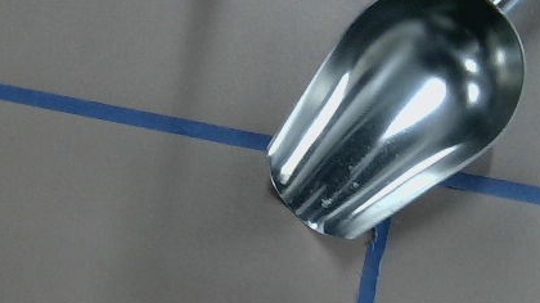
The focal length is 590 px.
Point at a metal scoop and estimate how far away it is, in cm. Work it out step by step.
Pixel: (415, 89)
Edge pixels: (375, 3), (515, 107)
Apparent size = sqrt((515 - 375)^2 + (107 - 3)^2) = 174 px
Actual size ≈ 9.0 cm
Distance from the camera = focal length * actual size / apparent size = 590 * 9.0 / 174 = 30.5 cm
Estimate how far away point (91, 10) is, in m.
0.365
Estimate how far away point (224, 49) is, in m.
0.356
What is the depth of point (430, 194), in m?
0.341
